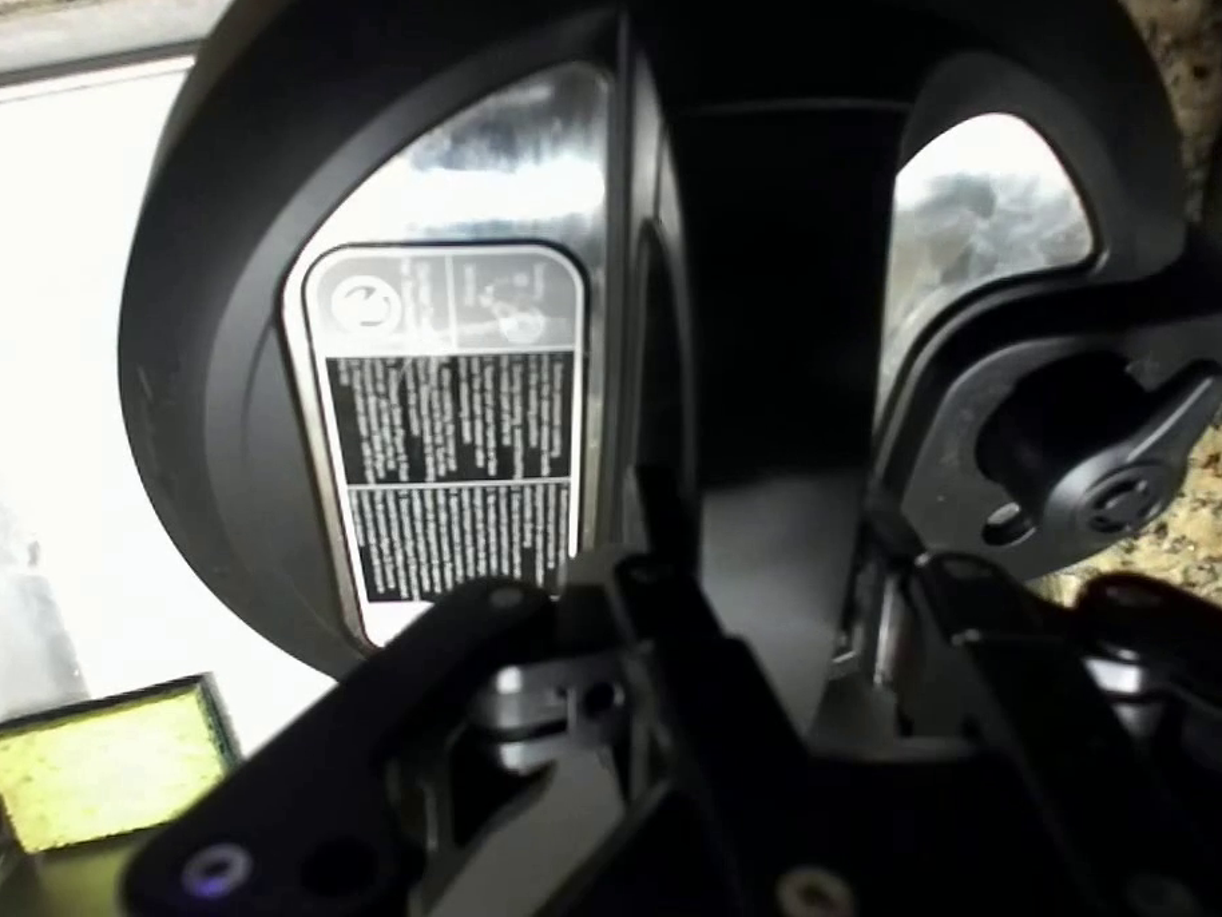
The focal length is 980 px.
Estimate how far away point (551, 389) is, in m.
0.174
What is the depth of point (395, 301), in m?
0.163
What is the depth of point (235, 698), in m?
0.546
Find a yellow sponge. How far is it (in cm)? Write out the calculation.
Location: (99, 767)
Endpoints: (93, 703), (124, 831)
Size in the image = √((124 − 93)² + (831 − 703)²) = 132 px
Actual size ≈ 7.4 cm
Depth = focal length × actual size / size in the image = 980 × 7.4 / 132 = 54.9 cm
